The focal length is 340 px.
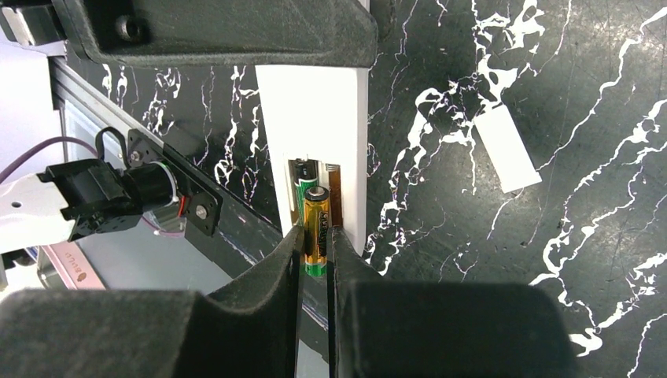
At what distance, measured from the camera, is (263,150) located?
0.379m

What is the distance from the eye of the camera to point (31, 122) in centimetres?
58.9

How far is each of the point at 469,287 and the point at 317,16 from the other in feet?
0.270

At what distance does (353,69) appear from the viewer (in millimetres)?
103

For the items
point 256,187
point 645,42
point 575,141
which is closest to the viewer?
point 645,42

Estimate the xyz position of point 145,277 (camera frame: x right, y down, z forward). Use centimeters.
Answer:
(-35.5, 16.0, 63.6)

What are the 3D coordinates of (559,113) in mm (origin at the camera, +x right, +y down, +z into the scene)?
(152, -53, 227)

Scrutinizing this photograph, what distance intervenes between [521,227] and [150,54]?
26.5 centimetres

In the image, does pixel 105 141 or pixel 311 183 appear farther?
pixel 105 141

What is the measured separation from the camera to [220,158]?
16.54 inches

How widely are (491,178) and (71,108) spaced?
0.680 metres

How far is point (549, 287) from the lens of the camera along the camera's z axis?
0.263m

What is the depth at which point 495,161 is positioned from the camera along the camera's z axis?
25.6 cm

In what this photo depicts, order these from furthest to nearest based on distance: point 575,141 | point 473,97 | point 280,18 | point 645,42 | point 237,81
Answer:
1. point 237,81
2. point 473,97
3. point 575,141
4. point 645,42
5. point 280,18

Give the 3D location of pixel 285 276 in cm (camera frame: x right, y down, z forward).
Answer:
(-1.3, 2.2, 9.1)

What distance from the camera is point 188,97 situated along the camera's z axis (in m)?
0.418

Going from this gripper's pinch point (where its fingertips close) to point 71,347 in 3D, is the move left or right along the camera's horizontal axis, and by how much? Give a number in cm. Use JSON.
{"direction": "left", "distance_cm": 1.6}

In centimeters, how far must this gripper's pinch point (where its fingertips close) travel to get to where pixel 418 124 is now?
16.8

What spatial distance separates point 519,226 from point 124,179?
0.439m

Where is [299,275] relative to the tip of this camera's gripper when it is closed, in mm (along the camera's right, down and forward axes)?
(-5, 13, -25)

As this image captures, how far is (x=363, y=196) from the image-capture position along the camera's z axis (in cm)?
13.8

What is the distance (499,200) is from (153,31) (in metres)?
0.250

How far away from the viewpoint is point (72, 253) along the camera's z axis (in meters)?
0.767

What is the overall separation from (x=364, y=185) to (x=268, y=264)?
0.177ft

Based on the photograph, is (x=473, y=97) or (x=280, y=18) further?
(x=473, y=97)

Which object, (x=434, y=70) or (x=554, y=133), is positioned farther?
(x=434, y=70)

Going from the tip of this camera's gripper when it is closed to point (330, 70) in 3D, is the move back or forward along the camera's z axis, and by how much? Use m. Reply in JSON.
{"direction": "back", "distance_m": 0.045}
